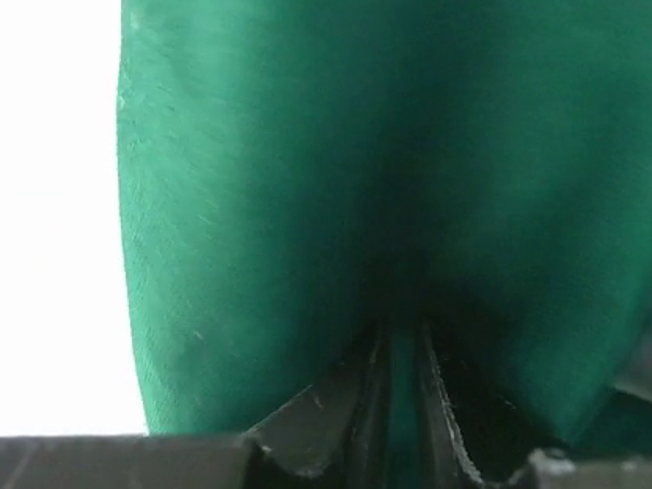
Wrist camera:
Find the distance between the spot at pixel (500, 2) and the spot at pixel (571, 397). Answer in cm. 8 cm
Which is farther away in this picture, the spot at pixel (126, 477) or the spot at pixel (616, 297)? the spot at pixel (616, 297)
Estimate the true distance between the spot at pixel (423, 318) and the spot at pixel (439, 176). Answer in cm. 3 cm
